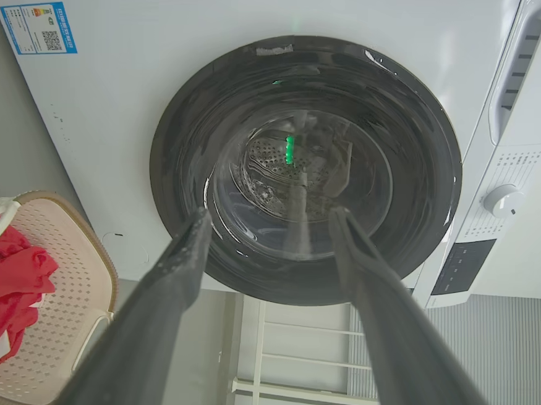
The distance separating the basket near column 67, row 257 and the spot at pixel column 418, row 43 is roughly 0.668 meters.
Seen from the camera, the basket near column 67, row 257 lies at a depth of 0.560 meters.
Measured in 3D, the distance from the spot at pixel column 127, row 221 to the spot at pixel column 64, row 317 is 0.216 meters.
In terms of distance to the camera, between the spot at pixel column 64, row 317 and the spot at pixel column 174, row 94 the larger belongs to the spot at pixel column 64, row 317.
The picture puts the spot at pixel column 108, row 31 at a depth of 0.437 meters.
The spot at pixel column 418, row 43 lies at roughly 0.378 meters from the camera.
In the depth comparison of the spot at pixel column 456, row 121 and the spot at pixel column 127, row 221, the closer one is the spot at pixel column 456, row 121.
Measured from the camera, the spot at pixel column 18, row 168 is 0.532 meters away.
